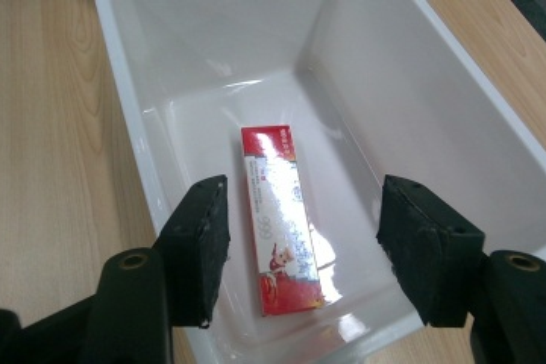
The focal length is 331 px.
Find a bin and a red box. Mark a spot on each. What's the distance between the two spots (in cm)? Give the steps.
Bin: pixel (126, 114), depth ≈ 14.5 cm
Red box: pixel (281, 220), depth ≈ 24.0 cm
Gap across the image ≈ 9.1 cm
Depth gap = 24.0 - 14.5 = 9.5 cm
Distance = sqrt(gap across the image^2 + depth gap^2) = sqrt(9.1^2 + 9.5^2) = 13.2 cm
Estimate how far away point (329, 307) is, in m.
0.242
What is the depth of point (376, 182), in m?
0.285
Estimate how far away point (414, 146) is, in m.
0.239
